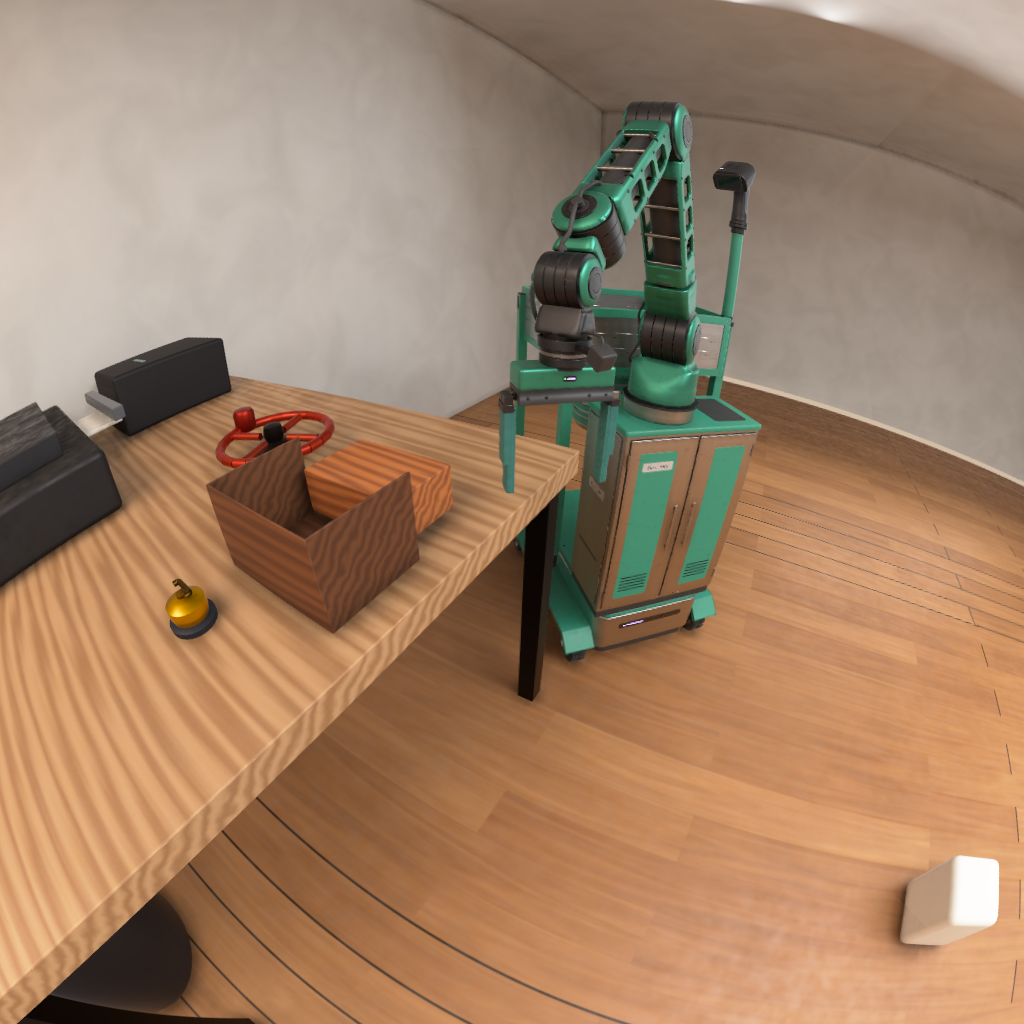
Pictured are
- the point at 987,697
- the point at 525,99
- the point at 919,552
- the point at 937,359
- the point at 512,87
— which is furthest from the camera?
the point at 937,359

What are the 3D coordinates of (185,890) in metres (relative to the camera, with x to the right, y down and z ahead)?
(-0.791, 0.917, 0.654)

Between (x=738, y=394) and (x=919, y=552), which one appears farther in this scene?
(x=738, y=394)

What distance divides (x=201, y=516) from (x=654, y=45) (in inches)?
141.34

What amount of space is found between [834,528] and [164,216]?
3.245 metres

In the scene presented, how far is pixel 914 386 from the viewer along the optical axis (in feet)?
10.652

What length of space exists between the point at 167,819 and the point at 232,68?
7.216ft

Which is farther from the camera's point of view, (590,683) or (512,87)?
(512,87)

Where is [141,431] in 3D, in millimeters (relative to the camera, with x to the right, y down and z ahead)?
(-1051, -228, 1012)

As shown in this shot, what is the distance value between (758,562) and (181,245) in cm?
260.7

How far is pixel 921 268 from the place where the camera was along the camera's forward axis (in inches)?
106.04

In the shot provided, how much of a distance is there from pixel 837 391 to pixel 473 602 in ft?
14.072

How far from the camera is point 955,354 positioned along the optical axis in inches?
111.93

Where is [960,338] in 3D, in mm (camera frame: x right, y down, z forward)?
(4306, -1666, 2743)

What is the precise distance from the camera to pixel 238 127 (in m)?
1.119

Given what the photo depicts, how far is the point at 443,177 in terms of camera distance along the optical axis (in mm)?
2183

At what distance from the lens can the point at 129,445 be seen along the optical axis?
0.934 metres

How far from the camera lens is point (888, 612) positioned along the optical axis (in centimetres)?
149.1

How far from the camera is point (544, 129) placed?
9.216ft

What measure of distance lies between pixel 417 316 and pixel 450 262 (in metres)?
0.439

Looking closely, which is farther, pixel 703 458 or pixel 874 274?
pixel 874 274

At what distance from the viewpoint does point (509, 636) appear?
4.826ft

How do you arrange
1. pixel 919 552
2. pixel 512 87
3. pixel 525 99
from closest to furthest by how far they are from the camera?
pixel 919 552, pixel 512 87, pixel 525 99
